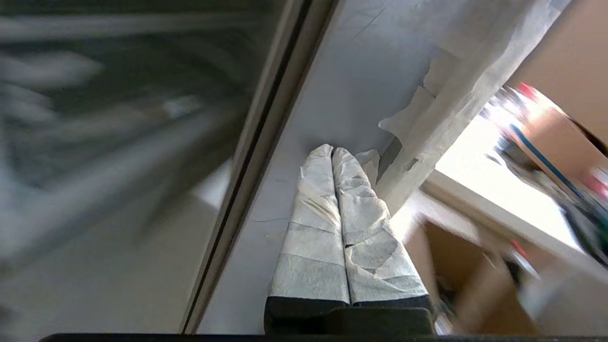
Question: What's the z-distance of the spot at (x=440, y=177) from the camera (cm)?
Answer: 69.7 cm

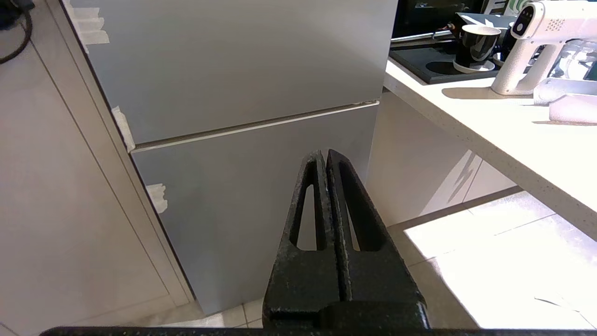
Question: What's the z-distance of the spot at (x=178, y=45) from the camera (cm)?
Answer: 53.7 cm

